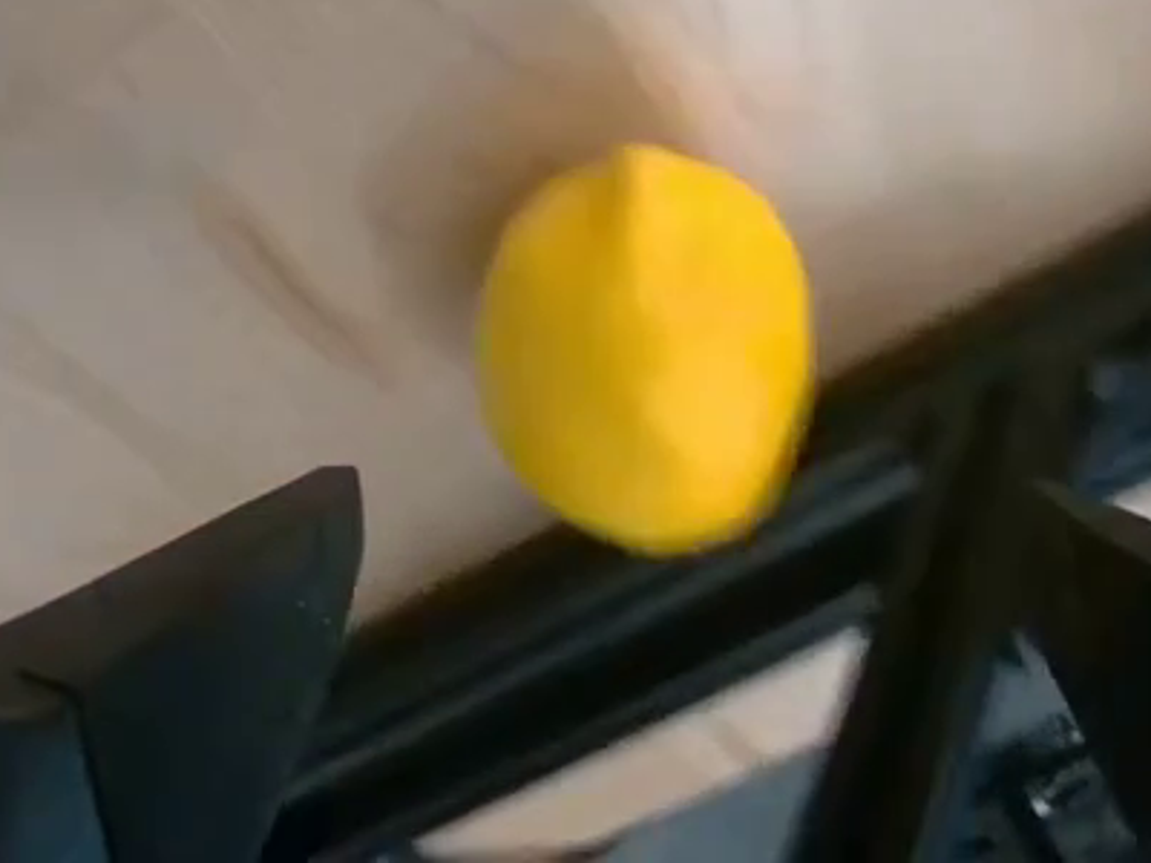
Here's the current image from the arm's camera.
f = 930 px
A string stretched from the lemon seen at (x=648, y=297) to the black frame rail seen at (x=579, y=637) would measure five inches.
Width-wise, the lemon comes in at two inches.
As for the black frame rail and the lemon, the farther away is the black frame rail.
